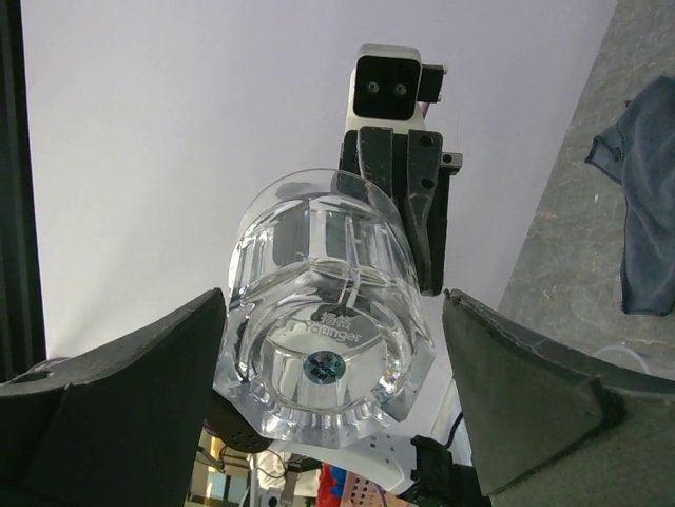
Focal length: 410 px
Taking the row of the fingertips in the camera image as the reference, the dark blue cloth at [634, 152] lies above it.
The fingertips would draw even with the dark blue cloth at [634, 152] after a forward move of 26 cm.
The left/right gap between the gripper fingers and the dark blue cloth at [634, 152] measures 31 cm to the right.
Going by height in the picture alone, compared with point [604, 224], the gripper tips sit lower.
